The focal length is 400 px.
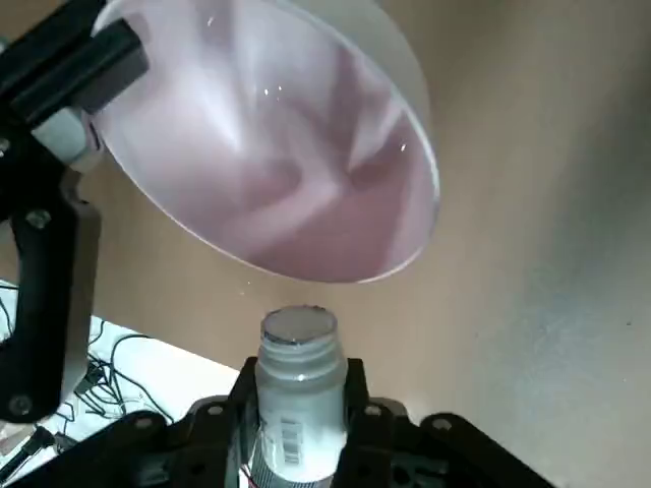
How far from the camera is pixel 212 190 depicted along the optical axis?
0.218 metres

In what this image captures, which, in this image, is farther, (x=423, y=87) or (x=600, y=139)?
(x=600, y=139)

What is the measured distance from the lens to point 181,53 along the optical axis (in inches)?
8.53

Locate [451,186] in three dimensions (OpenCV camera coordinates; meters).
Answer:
(0.115, -0.059, 0.367)

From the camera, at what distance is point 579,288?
1.229 ft

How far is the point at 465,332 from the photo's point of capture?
1.472 ft

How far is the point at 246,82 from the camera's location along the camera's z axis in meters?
0.251

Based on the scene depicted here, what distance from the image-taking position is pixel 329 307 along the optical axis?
50.3 cm

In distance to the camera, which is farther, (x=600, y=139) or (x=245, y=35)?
(x=600, y=139)

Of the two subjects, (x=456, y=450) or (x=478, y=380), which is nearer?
(x=456, y=450)

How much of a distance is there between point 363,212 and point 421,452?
5.29 inches

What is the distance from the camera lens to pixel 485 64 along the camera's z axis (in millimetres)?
308

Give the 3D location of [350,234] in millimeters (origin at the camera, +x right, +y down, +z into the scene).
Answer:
(12, -8, 212)

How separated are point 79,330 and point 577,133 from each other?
355mm

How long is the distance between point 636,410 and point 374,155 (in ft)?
1.403

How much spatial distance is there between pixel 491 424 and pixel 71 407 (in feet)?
3.267

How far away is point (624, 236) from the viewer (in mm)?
337
